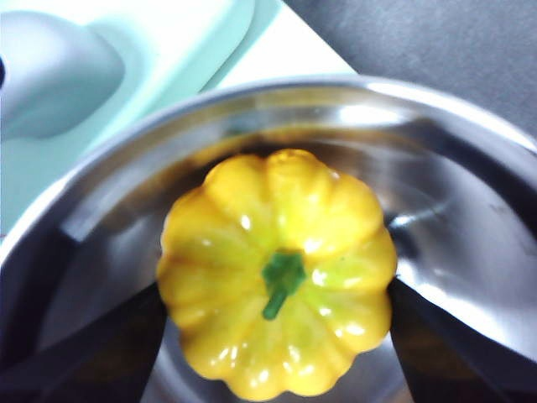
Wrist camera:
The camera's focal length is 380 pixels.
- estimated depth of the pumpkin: 9.6 cm
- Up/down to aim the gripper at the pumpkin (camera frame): up
